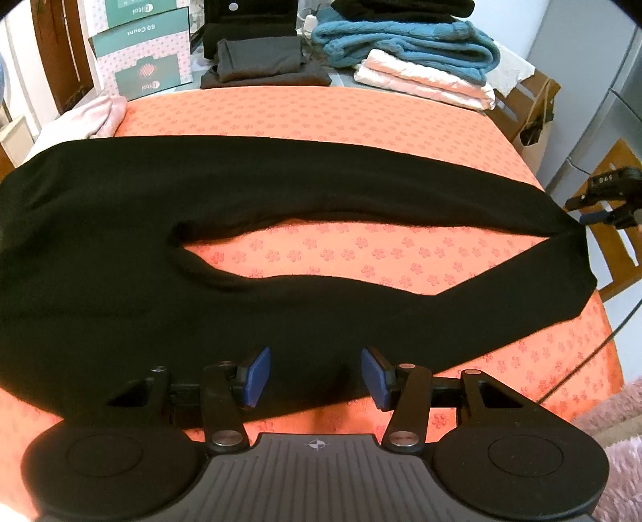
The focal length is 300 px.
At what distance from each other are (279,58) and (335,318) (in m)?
0.438

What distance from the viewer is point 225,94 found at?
15.13 inches

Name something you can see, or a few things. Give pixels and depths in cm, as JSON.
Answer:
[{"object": "pants", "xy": [257, 201], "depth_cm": 25.7}, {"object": "orange cloth", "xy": [321, 109], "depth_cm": 38.0}]

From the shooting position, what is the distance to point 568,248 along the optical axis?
0.970ft

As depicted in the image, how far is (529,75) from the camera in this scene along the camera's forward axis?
666 mm

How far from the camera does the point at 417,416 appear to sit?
70mm

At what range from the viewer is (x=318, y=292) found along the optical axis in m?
0.222

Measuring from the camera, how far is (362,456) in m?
0.055

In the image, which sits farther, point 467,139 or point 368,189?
point 467,139

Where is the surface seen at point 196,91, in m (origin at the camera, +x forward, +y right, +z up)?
(0.391, -0.196, 0.305)

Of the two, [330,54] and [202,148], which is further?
[330,54]

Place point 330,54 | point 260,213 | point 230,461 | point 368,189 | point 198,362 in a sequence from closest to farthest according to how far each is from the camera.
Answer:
point 230,461
point 198,362
point 260,213
point 368,189
point 330,54

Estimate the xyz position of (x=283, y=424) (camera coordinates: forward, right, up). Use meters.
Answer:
(0.177, -0.021, -0.093)

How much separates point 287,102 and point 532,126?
0.846 meters

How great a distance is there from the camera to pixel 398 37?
14.60 inches

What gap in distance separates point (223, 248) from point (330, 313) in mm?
105

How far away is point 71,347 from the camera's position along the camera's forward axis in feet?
0.556

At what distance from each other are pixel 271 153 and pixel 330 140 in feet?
0.299
